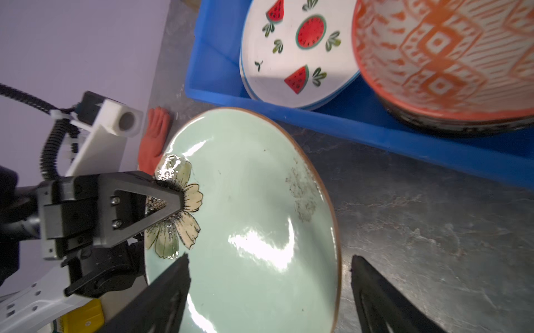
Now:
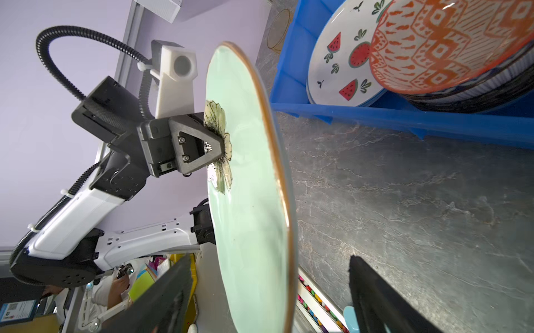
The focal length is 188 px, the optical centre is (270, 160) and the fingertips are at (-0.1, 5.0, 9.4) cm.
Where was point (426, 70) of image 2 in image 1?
[420, 70]
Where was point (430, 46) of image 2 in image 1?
[424, 33]
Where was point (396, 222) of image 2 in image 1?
[357, 249]
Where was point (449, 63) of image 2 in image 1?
[452, 64]
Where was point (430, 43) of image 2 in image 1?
[425, 29]
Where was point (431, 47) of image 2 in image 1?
[426, 36]
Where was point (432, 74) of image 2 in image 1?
[429, 78]
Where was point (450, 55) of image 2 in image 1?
[453, 52]
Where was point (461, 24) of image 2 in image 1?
[469, 7]
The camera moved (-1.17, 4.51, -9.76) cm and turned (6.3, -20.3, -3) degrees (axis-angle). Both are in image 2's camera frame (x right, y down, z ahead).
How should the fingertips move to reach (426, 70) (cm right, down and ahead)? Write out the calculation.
Same point in image 1: (420, 70)
Lens distortion: small
Without the rotation = (420, 70) rotated by (-6.3, 20.3, 3) degrees = (572, 71)
Disparity in x = 572 - 426 = 146 px
Pixels from centre = 572 - 270 = 302 px
Depth = (focal length * move right - pixels from centre * move ahead) / disparity = (188 * (-1.17) - 302 * (-9.76)) / 146 = (-219.96 - (-2947.52)) / 146 = 2727.56 / 146 = 18.7 cm
Right of the camera: about 15.6 cm
Down from the camera: about -8.4 cm
From the fingertips = (right, down, depth) - fingertips = (15.6, -8.4, 18.7) - (-0.1, 5.0, 9.4) = (15.7, -13.4, 9.3) cm
Is that point where the fingertips would close? no
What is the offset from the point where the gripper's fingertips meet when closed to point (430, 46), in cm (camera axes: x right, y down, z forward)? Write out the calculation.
Same point in image 1: (424, 33)
Lens distortion: small
Without the rotation = (424, 33) rotated by (-6.3, 20.3, 3) degrees = (576, 21)
Disparity in x = 576 - 430 = 146 px
Pixels from centre = 576 - 270 = 306 px
Depth = (focal length * move right - pixels from centre * move ahead) / disparity = (188 * (-1.17) - 306 * (-9.76)) / 146 = (-219.96 - (-2986.56)) / 146 = 2766.6 / 146 = 18.9 cm
Right of the camera: about 16.1 cm
Down from the camera: about -10.7 cm
From the fingertips = (right, down, depth) - fingertips = (16.1, -10.7, 18.9) - (-0.1, 5.0, 9.4) = (16.2, -15.7, 9.5) cm
Is that point where the fingertips would close? no
